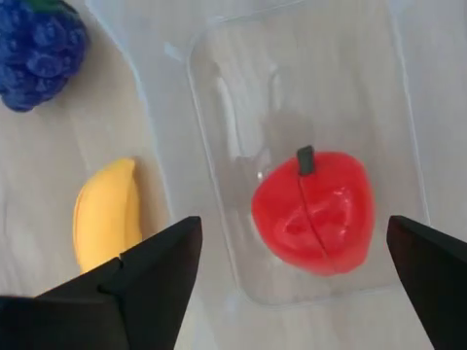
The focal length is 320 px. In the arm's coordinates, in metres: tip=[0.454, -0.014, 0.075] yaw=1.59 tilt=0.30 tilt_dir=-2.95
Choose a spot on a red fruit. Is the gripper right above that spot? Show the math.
Red fruit: at (314, 211)
Going straight down, the gripper lands at: (296, 221)
Offset right in the image ≈ 0.007 m
Offset up in the image ≈ 0.004 m
Image right, in the arm's axes = (cos(yaw), sin(yaw)) = (cos(1.59), sin(1.59)) = (-0.019, 1.000)
Image up, in the arm's axes = (-sin(yaw), cos(yaw)) = (-1.000, -0.019)
Move = offset right × image right + offset up × image up = 0.007 × (-0.019, 1.000) + 0.004 × (-1.000, -0.019) = (-0.004, 0.007) m
Target = tip + move = (0.454, -0.014) + (-0.004, 0.007) = (0.450, -0.007) m
Distance to move = √((-0.004)² + 0.007²) = 0.008 m
Lined up (within 0.02 m)? 0.008 < 0.02, so yes
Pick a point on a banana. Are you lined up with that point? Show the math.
Banana: at (107, 211)
Going straight down, the gripper lands at: (296, 221)
Offset right in the image ≈ -0.095 m
Offset up in the image ≈ 0.000 m
Image right, in the arm's axes = (cos(yaw), sin(yaw)) = (cos(1.59), sin(1.59)) = (-0.019, 1.000)
Image up, in the arm's axes = (-sin(yaw), cos(yaw)) = (-1.000, -0.019)
Move = offset right × image right + offset up × image up = -0.095 × (-0.019, 1.000) + 0.000 × (-1.000, -0.019) = (0.002, -0.095) m
Target = tip + move = (0.454, -0.014) + (0.002, -0.095) = (0.456, -0.109) m
Distance to move = √(0.002² + (-0.095)²) = 0.095 m
Lined up (within 0.02 m)? 0.095 ≥ 0.02, so no
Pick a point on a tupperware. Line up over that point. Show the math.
Tupperware: at (207, 97)
Going straight down, the gripper lands at: (296, 221)
Offset right in the image ≈ -0.049 m
Offset up in the image ≈ 0.061 m
Image right, in the arm's axes = (cos(yaw), sin(yaw)) = (cos(1.59), sin(1.59)) = (-0.019, 1.000)
Image up, in the arm's axes = (-sin(yaw), cos(yaw)) = (-1.000, -0.019)
Move = offset right × image right + offset up × image up = -0.049 × (-0.019, 1.000) + 0.061 × (-1.000, -0.019) = (-0.060, -0.050) m
Target = tip + move = (0.454, -0.014) + (-0.060, -0.050) = (0.394, -0.064) m
Distance to move = √((-0.060)² + (-0.050)²) = 0.078 m
Lined up before the move (within 0.02 m)? 0.078 ≥ 0.02, so no
